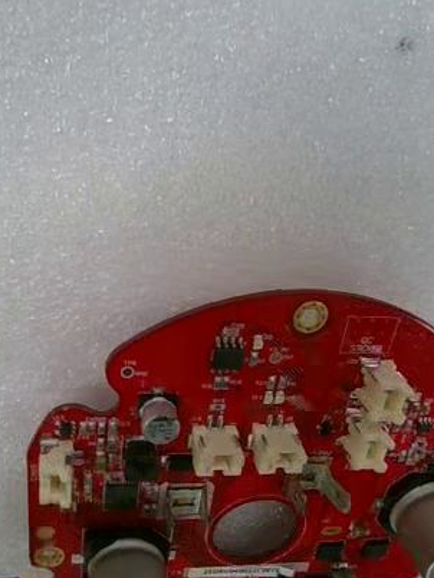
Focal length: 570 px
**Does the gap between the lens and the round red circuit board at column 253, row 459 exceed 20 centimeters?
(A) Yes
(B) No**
(B)

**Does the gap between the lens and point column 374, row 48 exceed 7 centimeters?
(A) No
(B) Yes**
(B)

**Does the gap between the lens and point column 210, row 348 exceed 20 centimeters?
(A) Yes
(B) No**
(B)

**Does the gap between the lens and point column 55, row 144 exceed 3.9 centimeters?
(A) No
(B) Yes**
(B)

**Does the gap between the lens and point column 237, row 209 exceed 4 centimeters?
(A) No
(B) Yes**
(B)

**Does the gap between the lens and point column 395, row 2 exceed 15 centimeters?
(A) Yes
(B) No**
(B)

